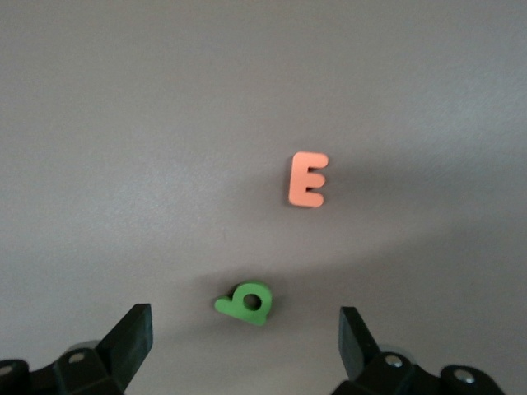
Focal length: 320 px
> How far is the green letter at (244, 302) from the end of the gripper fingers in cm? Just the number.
3.5
